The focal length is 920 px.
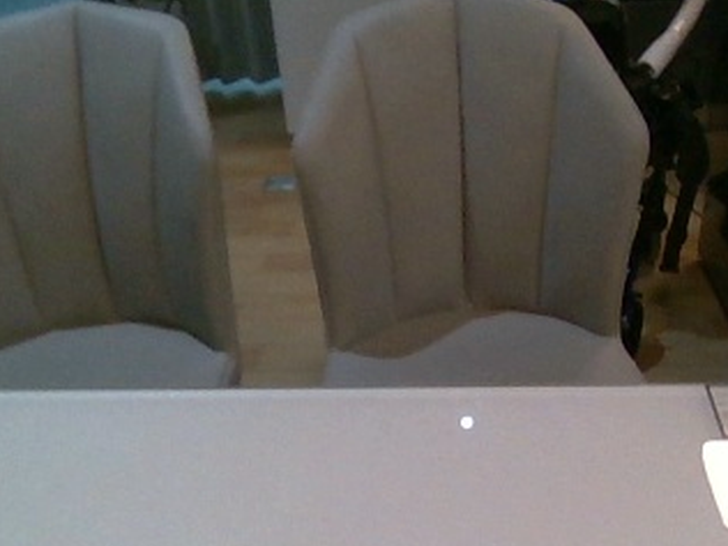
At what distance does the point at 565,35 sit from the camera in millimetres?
1078

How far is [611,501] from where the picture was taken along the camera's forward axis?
646 mm

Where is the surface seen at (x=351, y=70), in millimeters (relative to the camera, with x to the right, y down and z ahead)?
(-12, -229, 1094)

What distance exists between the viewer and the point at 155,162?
1156 mm

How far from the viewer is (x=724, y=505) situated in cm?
63.1

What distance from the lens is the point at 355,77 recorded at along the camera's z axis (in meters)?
1.09

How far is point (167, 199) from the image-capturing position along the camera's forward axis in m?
1.16

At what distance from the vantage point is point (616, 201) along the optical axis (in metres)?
1.06

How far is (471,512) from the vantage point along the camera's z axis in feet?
2.13

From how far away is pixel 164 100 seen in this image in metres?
1.14
